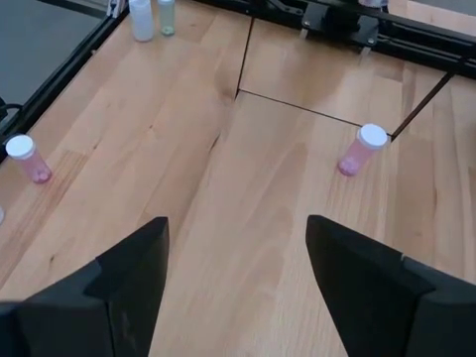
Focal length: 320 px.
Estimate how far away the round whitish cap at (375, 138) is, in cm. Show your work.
True size ≈ 2.7 cm
Opposite edges: (360, 128), (384, 144)
Size in pixels = √((384 - 360)² + (144 - 128)²) = 29 px
Depth = focal length × true size / size in pixels = 320 × 2.7 / 29 = 29.8 cm
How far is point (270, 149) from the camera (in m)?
0.371
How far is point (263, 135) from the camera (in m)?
0.381
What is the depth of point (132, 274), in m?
0.067
